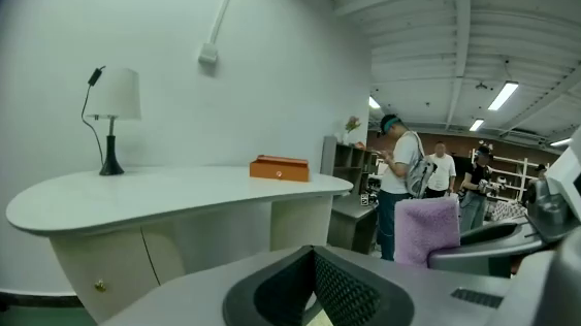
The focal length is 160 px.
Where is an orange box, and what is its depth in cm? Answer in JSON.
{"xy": [281, 167], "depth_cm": 60.5}
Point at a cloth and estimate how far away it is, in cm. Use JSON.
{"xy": [426, 227], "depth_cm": 11.5}
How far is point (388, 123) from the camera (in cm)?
143.9
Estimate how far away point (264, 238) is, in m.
1.065
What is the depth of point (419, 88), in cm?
275.7
